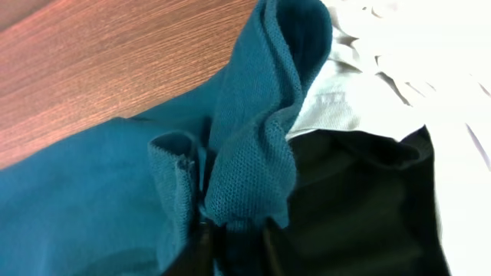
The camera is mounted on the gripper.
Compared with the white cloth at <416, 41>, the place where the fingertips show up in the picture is lower.
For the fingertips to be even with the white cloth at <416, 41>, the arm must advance 8.4 cm.
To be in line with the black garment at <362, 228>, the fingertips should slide 7.1 cm to the right.
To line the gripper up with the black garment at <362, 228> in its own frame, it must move 4.0 cm down.
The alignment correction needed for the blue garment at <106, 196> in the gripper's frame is 11.6 cm to the left and 6.1 cm down.
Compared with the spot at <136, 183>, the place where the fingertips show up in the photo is lower.
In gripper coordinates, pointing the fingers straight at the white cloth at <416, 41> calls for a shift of 10.2 cm to the right and 6.3 cm up.
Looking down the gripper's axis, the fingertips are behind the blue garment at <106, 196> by 9.6 cm.
